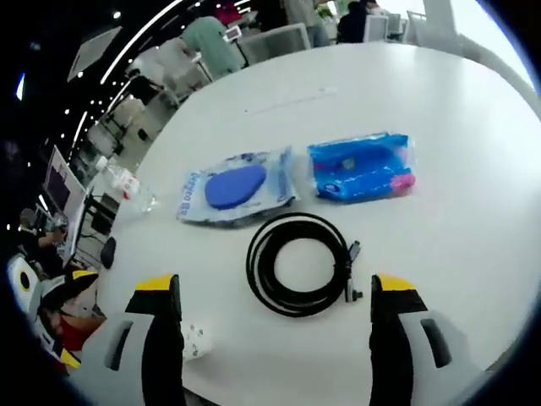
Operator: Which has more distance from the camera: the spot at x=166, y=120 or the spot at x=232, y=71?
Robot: The spot at x=166, y=120
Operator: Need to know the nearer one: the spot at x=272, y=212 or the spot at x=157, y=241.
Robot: The spot at x=272, y=212
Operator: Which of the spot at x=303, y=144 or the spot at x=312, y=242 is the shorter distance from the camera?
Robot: The spot at x=312, y=242
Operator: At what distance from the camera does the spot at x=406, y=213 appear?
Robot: Roughly 6.4 inches
